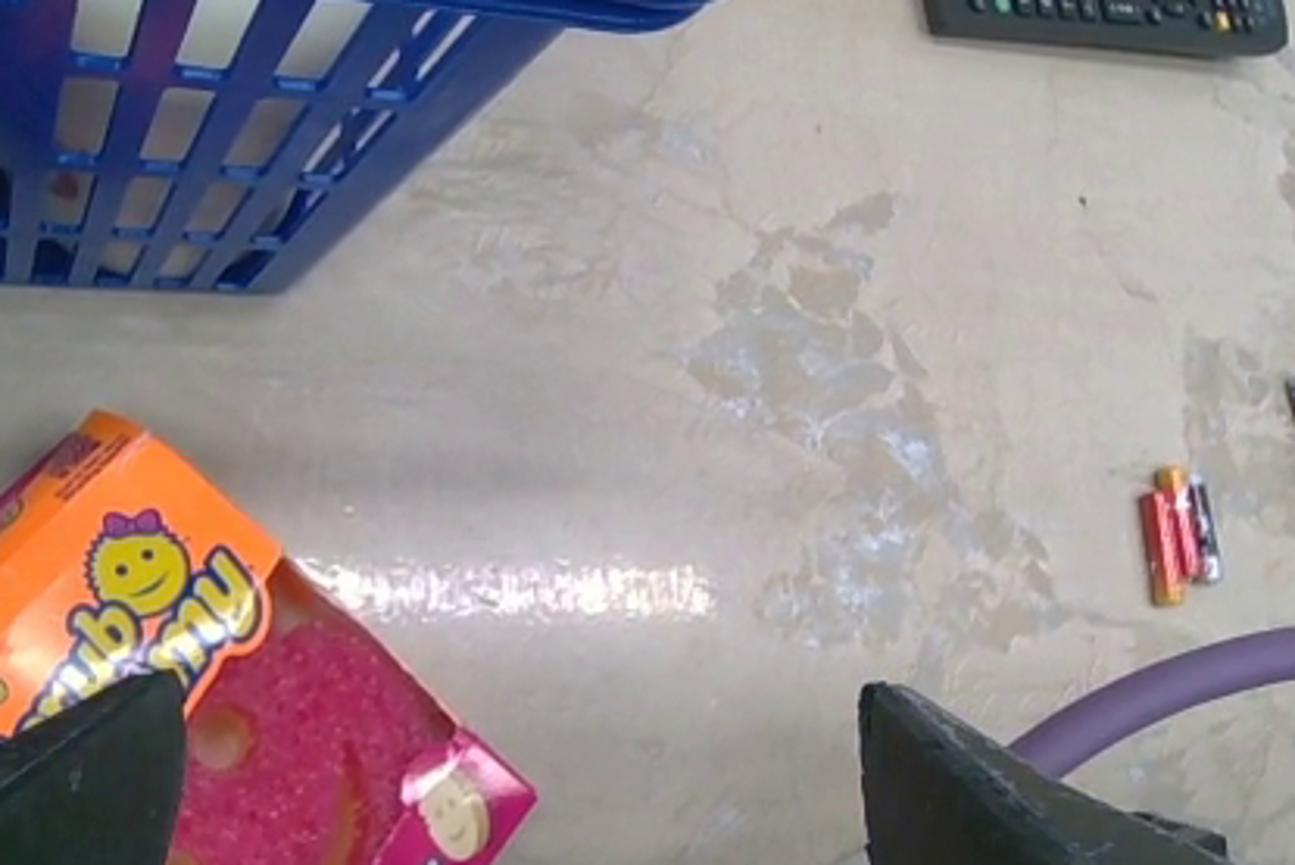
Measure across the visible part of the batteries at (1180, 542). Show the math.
Actual size ≈ 4.8 cm
Edge pixels: (1170, 466), (1187, 590)
Apparent size = √((1187 − 1170)² + (590 − 466)²) = 125 px
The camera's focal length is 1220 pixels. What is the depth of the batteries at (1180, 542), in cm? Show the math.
Depth = focal length × actual size / apparent size = 1220 × 4.8 / 125 = 46.8 cm
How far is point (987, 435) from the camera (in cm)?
44.4
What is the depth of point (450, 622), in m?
0.350
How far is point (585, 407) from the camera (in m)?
0.382
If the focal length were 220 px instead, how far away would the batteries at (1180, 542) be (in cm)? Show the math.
Depth = focal length × actual size / apparent size = 220 × 4.8 / 125 = 8.4 cm
